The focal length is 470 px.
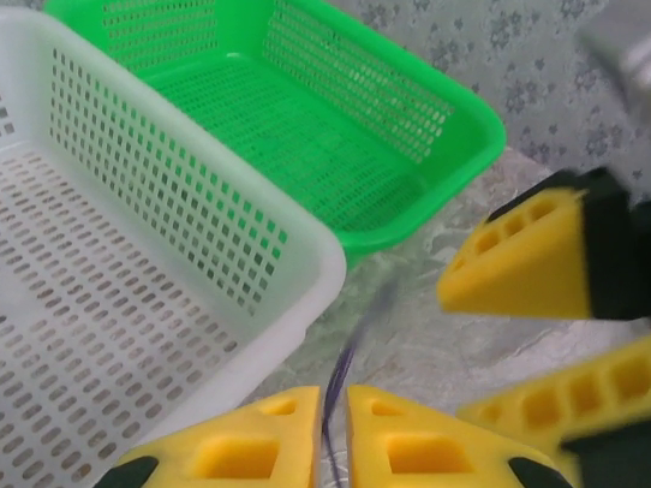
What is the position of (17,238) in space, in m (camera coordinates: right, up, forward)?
(-0.225, 0.004, 0.341)

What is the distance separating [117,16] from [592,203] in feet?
1.482

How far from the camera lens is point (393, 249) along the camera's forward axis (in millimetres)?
428

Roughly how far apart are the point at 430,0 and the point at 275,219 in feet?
1.548

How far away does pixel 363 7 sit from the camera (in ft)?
2.172

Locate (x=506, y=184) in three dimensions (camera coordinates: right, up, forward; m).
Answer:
(0.204, 0.067, 0.530)

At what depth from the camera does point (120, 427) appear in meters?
0.278

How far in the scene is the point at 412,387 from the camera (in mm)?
344

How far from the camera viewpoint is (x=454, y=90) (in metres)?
0.445

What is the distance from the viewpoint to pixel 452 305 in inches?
7.51

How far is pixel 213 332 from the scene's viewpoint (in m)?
0.330

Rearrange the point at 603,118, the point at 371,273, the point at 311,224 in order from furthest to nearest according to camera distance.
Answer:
1. the point at 603,118
2. the point at 371,273
3. the point at 311,224

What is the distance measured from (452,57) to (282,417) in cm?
64.9

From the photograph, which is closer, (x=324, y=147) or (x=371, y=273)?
(x=371, y=273)

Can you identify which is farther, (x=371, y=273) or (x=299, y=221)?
(x=371, y=273)

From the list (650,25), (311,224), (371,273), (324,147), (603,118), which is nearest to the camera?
(650,25)

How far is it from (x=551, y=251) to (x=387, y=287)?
0.230 metres

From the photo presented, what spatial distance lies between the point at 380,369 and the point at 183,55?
399mm

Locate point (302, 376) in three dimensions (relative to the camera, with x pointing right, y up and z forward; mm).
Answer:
(-16, -92, 330)

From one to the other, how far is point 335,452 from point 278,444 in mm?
247

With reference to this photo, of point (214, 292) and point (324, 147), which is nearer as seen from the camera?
point (214, 292)

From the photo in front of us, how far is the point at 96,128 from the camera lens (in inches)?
14.10

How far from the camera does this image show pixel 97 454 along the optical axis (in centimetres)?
26.6
